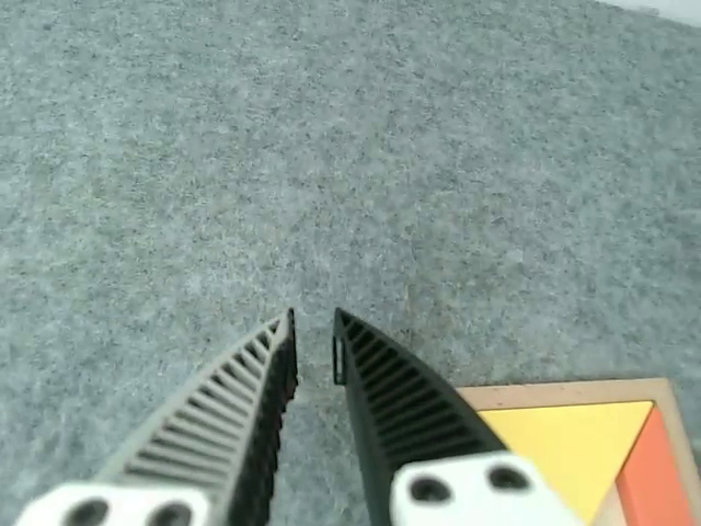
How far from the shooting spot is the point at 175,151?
0.242 m

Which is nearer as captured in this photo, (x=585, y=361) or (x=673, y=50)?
(x=585, y=361)

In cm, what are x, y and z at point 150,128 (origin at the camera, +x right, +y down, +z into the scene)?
(-9.8, -6.7, 24.5)

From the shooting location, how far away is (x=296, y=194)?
9.61 inches

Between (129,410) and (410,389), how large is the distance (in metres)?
0.136

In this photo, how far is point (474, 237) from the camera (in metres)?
0.252

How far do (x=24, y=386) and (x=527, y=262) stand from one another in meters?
0.228

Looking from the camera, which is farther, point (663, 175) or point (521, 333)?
point (663, 175)

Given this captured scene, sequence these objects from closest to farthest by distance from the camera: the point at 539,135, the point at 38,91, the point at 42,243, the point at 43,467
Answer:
the point at 43,467 < the point at 42,243 < the point at 38,91 < the point at 539,135

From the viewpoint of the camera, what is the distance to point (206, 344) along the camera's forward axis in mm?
207

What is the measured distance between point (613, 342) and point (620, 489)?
6.8 cm

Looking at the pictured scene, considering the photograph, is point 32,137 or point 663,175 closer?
point 32,137

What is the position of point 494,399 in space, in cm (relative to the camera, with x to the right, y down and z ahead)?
(6.1, 5.7, 20.9)

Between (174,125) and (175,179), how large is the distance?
0.032m

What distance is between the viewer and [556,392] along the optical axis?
215mm

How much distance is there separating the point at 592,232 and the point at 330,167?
14.4cm

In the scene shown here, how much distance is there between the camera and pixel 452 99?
289 millimetres

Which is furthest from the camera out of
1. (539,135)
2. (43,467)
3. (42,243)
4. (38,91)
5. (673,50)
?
(673,50)

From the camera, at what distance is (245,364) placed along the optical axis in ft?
0.358

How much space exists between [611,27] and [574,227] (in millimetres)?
173

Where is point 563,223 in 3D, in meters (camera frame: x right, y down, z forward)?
(0.115, -0.022, 0.266)

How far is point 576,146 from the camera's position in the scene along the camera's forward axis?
29.0cm

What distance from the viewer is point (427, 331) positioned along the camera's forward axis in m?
0.227
